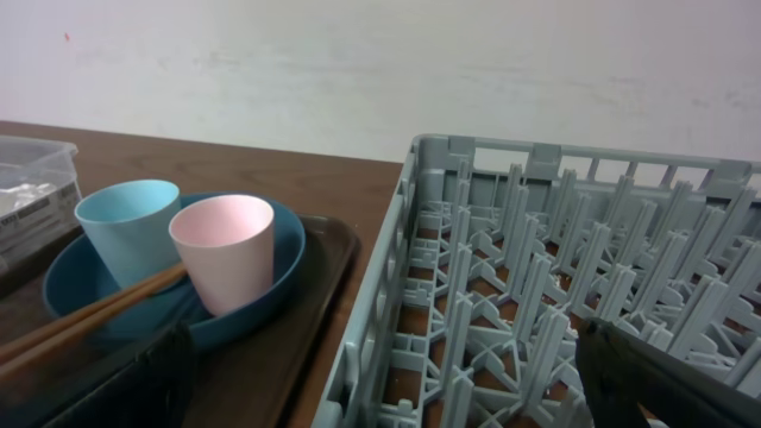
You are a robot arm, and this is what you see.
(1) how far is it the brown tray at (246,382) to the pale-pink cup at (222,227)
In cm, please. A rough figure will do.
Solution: The vector from the brown tray at (246,382) to the pale-pink cup at (222,227) has a length of 12 cm.
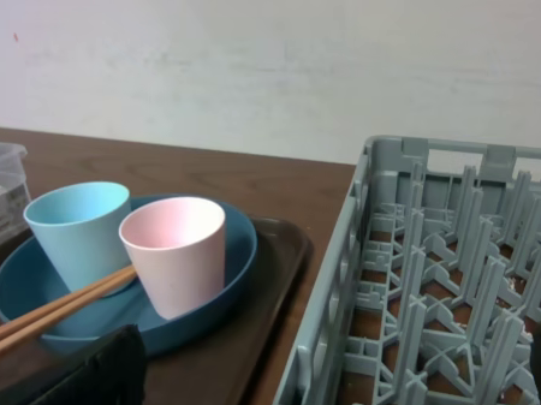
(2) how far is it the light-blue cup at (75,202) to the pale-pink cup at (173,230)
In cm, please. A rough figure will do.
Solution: The vector from the light-blue cup at (75,202) to the pale-pink cup at (173,230) has a length of 10 cm.
